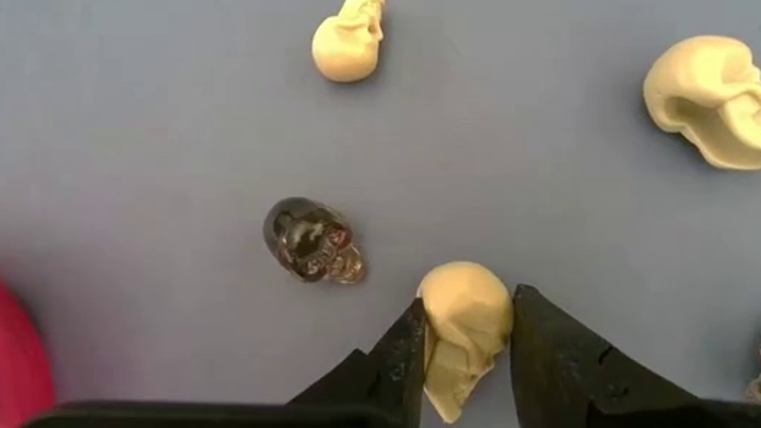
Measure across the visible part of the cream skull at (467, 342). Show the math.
Physical size ≈ 2.8 cm
Endpoints: (462, 263), (471, 391)
Apparent size = √((471 − 462)² + (391 − 263)²) = 128 px
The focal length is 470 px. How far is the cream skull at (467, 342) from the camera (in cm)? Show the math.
Distance from the camera = focal length × physical size ÷ apparent size = 470 × 2.8 ÷ 128 = 10.3 cm
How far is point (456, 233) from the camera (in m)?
0.115
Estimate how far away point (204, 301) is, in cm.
11.8
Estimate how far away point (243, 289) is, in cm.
11.8
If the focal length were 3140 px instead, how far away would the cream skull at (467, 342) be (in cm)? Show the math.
Distance from the camera = focal length × physical size ÷ apparent size = 3140 × 2.8 ÷ 128 = 68.7 cm
